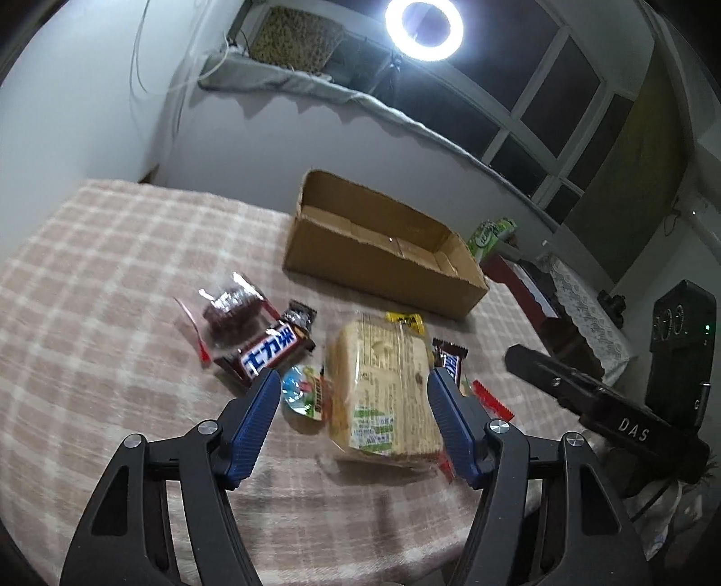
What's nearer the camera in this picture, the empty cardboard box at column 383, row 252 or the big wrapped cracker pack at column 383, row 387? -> The big wrapped cracker pack
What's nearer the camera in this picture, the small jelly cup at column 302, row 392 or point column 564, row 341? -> The small jelly cup at column 302, row 392
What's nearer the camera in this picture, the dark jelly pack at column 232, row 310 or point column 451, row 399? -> Point column 451, row 399
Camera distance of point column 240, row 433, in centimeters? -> About 7.2 cm
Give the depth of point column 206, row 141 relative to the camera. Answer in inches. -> About 22.7 in
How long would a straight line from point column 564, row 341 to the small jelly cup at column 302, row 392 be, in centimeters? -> About 164.6 cm
